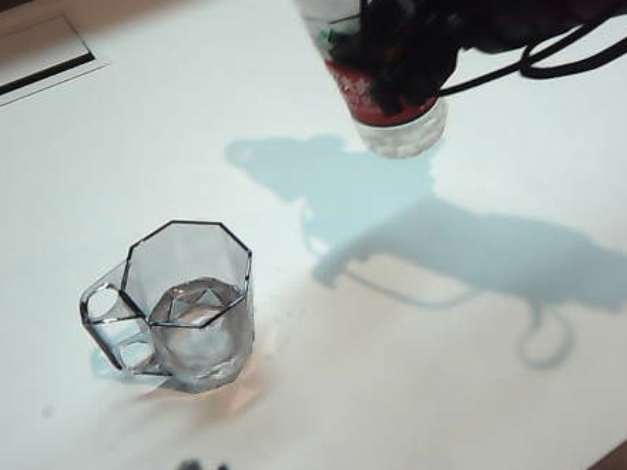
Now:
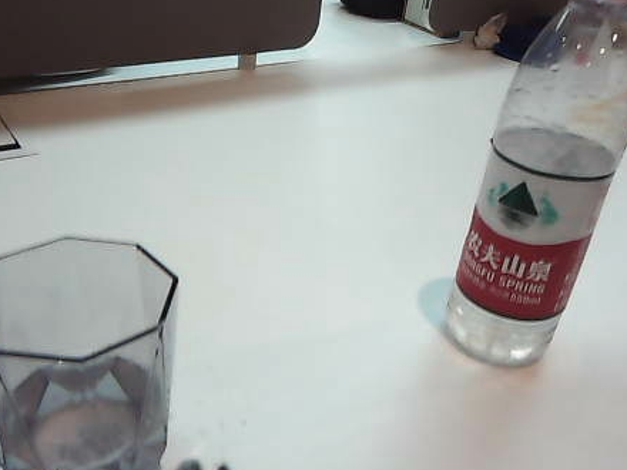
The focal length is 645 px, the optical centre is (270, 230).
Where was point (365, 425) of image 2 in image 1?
[388, 306]
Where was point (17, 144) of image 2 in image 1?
[91, 54]
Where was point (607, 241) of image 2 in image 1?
[609, 110]
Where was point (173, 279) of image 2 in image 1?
[248, 253]
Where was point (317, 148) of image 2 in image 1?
hidden
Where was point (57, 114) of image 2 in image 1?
[116, 10]
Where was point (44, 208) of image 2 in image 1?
[130, 126]
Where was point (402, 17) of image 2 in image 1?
out of view
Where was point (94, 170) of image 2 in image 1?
[161, 77]
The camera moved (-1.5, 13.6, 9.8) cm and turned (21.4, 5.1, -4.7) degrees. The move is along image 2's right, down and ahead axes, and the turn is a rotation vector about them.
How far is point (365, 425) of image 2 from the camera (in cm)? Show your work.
Same point in image 1: (388, 306)
Lens distortion: small
Without the rotation = (388, 306) rotated by (-21.4, -5.1, 4.7) degrees = (322, 580)
Parallax in y = 580 − 425 = 155 px
Pixels from centre = 580 − 230 = 350 px
Depth = (focal length × move down − pixels from centre × move ahead) / parallax = (645 × 13.6 − 350 × 9.8) / 155 = (8772 − 3430) / 155 = 5342 / 155 = 34.5 cm
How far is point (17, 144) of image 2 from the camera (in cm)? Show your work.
Same point in image 1: (91, 54)
Lens distortion: small
Without the rotation = (91, 54) rotated by (-21.4, -5.1, 4.7) degrees = (40, 282)
Parallax in y = 282 − 144 = 138 px
Pixels from centre = 282 − 230 = 52 px
Depth = (focal length × move down − pixels from centre × move ahead) / parallax = (645 × 13.6 − 52 × 9.8) / 138 = (8772 − 509.6) / 138 = 8262.4 / 138 = 59.9 cm
